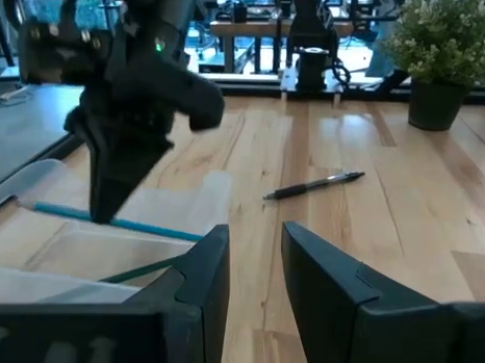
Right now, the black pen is 351 mm from the gripper tips.
